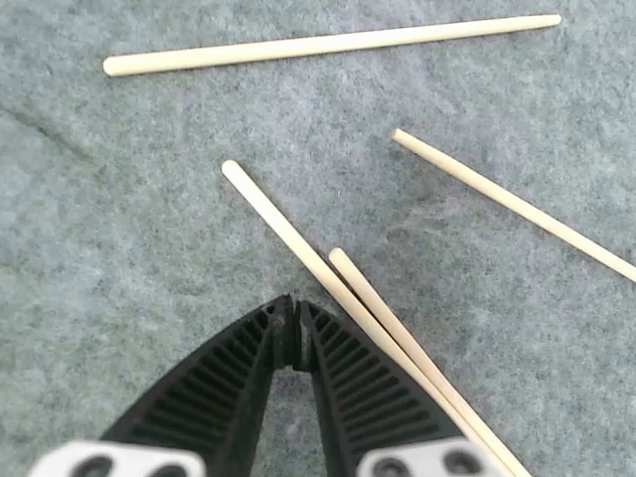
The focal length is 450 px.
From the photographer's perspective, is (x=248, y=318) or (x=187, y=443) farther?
(x=248, y=318)

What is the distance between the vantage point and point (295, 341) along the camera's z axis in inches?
4.92

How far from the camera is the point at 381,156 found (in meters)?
0.172

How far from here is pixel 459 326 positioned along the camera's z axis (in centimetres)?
17.1

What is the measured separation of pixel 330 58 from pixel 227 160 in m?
0.058

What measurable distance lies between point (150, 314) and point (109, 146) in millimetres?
53

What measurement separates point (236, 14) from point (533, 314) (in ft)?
0.532

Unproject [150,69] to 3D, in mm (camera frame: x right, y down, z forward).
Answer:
(-57, -55, 144)

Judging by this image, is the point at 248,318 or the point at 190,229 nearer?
the point at 248,318

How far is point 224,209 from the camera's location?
149 mm

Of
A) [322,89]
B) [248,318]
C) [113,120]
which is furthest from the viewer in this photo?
[322,89]

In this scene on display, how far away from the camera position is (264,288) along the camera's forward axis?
5.84 inches

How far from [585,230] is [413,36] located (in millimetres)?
113

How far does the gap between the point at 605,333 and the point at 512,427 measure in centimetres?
6.3

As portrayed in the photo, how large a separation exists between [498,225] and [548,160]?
4.2 cm

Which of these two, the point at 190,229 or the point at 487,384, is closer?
the point at 190,229

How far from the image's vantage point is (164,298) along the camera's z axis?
0.137 meters

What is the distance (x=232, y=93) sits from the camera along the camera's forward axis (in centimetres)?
15.6

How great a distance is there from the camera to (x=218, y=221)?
0.147m

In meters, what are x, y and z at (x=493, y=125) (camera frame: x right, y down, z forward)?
(0.070, -0.048, 0.191)

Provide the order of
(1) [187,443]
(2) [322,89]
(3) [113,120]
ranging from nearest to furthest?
(1) [187,443] < (3) [113,120] < (2) [322,89]

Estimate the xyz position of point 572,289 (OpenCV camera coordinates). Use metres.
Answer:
(0.105, 0.022, 0.192)

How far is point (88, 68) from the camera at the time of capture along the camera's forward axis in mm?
141
